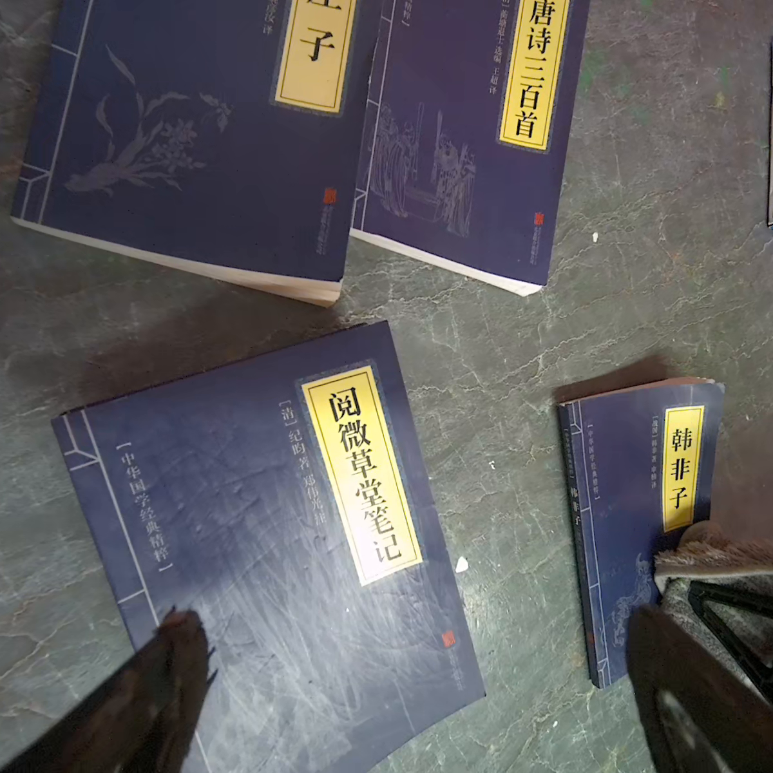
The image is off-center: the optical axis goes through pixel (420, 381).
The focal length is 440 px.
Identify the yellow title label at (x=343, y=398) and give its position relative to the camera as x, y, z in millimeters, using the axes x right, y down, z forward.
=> (-31, 6, 183)
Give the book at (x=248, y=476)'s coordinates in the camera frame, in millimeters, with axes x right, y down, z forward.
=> (-68, 35, 175)
